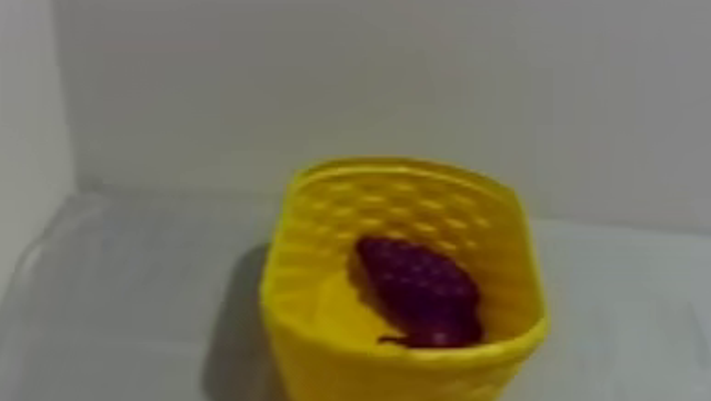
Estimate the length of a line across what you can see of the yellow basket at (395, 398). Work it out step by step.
Actual size: about 19.3 cm
Edge pixels: (261, 304), (542, 304)
Size in the image = 542 - 261 = 281 px
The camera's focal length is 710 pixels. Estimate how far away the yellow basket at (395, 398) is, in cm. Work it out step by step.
Depth = focal length * actual size / size in the image = 710 * 19.3 / 281 = 48.8 cm
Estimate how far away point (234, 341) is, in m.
0.585
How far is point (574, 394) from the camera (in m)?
0.559
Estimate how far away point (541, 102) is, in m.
0.687
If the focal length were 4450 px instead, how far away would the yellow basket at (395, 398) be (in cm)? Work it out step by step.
Depth = focal length * actual size / size in the image = 4450 * 19.3 / 281 = 305.6 cm
